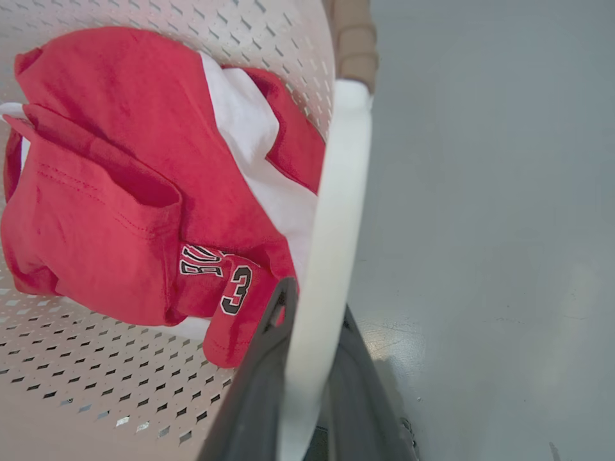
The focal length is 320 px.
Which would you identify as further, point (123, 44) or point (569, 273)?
point (569, 273)

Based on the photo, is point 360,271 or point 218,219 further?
point 360,271

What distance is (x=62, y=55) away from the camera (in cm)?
14.8

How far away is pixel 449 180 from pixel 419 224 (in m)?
0.06

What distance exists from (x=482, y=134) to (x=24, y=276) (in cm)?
45.9

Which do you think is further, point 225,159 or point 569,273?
point 569,273

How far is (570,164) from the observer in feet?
1.18

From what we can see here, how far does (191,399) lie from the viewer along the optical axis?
0.18 metres

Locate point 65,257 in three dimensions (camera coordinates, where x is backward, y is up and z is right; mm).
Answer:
(-158, -14, -127)

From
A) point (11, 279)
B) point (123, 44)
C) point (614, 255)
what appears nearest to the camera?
point (123, 44)

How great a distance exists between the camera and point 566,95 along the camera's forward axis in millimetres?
358

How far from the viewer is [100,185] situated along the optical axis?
0.470ft

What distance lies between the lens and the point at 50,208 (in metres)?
0.15

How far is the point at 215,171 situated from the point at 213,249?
4.0cm

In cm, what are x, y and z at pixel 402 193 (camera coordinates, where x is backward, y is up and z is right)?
(-39.6, 4.6, 11.9)

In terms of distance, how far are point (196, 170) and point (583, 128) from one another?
1.431 feet

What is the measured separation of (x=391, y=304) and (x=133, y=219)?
34.2cm

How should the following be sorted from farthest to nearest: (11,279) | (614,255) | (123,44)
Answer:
(614,255), (11,279), (123,44)

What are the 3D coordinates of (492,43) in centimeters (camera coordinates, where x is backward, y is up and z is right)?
(-37.2, 22.6, 22.3)

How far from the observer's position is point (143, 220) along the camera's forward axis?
0.459 feet

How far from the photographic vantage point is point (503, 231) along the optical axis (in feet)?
1.23

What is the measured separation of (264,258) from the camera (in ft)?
0.55

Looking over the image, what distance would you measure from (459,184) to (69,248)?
0.39 m
